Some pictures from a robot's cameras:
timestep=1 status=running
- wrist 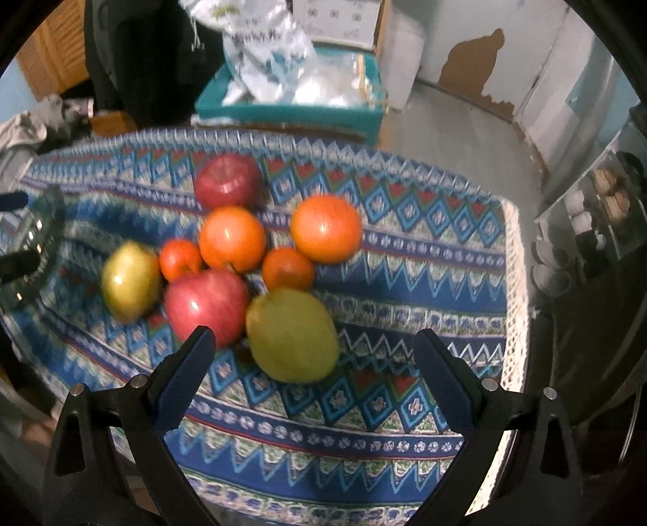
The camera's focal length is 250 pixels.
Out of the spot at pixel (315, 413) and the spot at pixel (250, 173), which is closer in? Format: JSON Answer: {"estimate": "spot at pixel (315, 413)"}
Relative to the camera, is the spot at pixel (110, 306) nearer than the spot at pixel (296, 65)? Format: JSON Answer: {"estimate": true}
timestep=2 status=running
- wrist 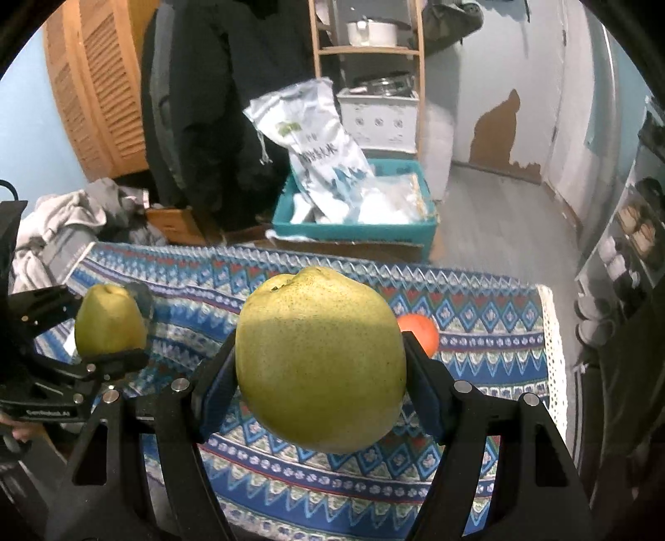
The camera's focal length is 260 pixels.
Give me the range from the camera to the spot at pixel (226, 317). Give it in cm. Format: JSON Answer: {"estimate_cm": 36.5}
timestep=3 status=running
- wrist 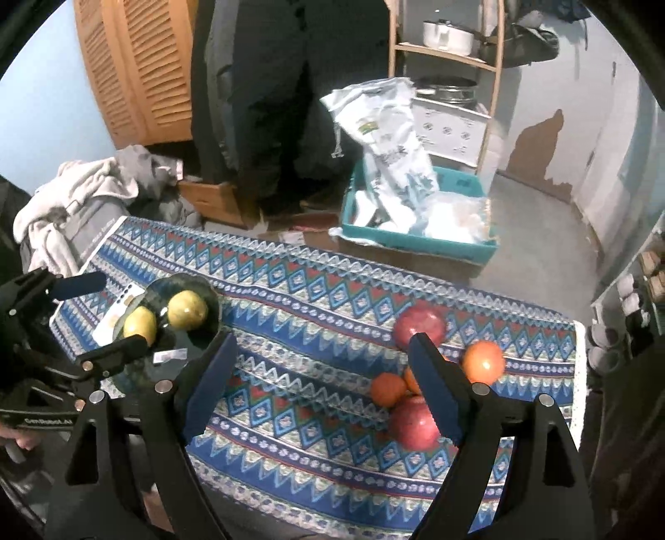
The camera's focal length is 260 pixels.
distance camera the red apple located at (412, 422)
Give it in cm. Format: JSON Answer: {"estimate_cm": 23.4}
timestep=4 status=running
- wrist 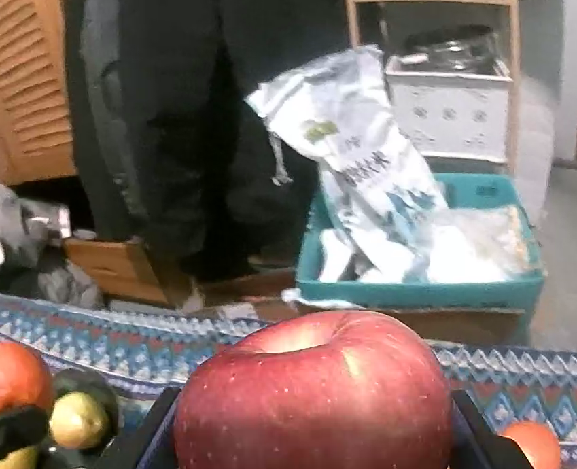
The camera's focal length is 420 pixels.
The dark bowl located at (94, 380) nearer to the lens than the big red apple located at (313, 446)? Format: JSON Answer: {"estimate": false}
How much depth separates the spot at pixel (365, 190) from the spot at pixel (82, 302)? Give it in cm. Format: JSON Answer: {"estimate_cm": 47.6}
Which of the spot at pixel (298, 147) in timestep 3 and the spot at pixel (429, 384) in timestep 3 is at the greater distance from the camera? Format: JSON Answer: {"estimate": "spot at pixel (298, 147) in timestep 3"}
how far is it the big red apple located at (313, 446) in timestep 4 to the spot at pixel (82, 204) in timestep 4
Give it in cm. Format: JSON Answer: {"estimate_cm": 123.1}
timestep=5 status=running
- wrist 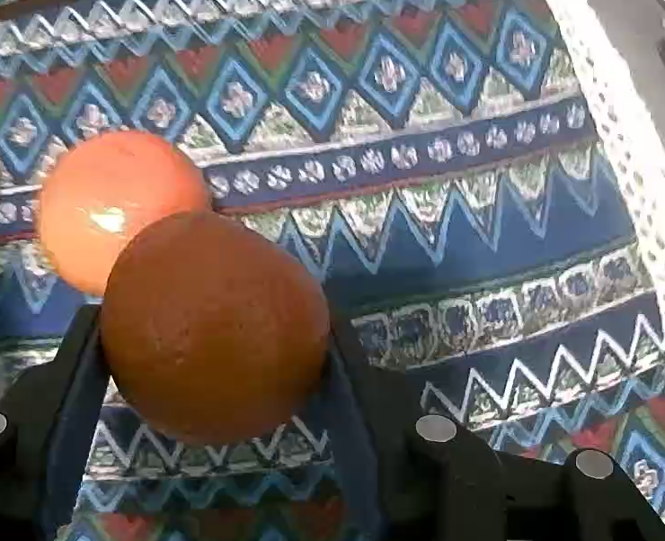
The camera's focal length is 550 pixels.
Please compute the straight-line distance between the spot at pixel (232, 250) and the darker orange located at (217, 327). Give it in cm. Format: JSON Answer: {"estimate_cm": 1.5}
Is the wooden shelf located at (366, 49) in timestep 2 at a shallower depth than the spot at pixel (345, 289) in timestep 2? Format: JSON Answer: {"estimate": false}
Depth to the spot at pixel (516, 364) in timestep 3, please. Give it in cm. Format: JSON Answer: {"estimate_cm": 29.9}
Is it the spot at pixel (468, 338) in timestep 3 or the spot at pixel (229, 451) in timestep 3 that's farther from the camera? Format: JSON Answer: {"estimate": "spot at pixel (468, 338) in timestep 3"}
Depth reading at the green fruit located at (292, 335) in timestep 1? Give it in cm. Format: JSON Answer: {"estimate_cm": 16.4}
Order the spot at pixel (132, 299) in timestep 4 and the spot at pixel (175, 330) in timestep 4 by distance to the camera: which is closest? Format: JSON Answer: {"estimate": "spot at pixel (175, 330) in timestep 4"}
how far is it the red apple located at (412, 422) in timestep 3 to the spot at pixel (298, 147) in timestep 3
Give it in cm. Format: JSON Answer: {"estimate_cm": 64.2}
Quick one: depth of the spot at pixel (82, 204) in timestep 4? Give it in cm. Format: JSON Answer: {"estimate_cm": 113.0}
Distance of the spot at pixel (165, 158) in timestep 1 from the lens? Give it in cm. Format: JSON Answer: {"estimate_cm": 27.9}
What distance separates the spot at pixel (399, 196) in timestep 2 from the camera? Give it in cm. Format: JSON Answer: {"estimate_cm": 50.4}
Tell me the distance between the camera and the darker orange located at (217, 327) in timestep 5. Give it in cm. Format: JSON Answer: {"estimate_cm": 9.1}
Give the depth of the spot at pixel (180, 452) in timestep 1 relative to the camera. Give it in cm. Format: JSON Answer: {"estimate_cm": 15.0}
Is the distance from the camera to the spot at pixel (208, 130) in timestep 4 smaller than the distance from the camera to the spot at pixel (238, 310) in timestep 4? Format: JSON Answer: {"estimate": true}
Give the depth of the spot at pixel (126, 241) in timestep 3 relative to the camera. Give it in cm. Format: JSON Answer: {"estimate_cm": 50.6}
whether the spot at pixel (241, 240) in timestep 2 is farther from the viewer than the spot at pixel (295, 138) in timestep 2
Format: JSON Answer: {"estimate": true}
